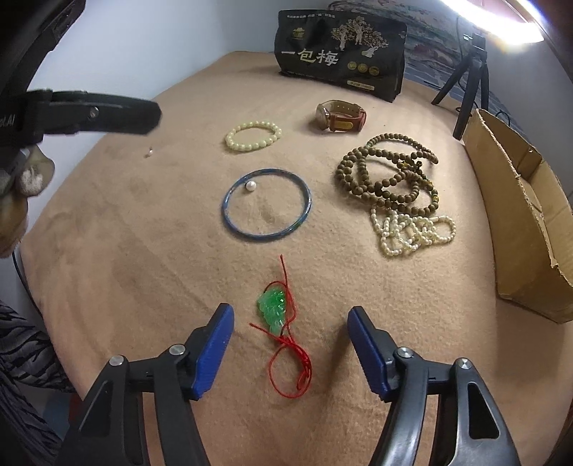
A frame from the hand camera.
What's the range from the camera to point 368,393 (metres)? Point 368,393 sits about 0.10 metres away.
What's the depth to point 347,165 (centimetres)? Its depth is about 18 centimetres.
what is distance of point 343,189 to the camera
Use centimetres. Estimated at 17 centimetres.
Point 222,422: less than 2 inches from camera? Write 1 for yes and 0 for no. 0
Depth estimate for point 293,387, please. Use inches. 4 inches, roughly.
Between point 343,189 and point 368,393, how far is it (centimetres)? About 15 centimetres, straight-line.
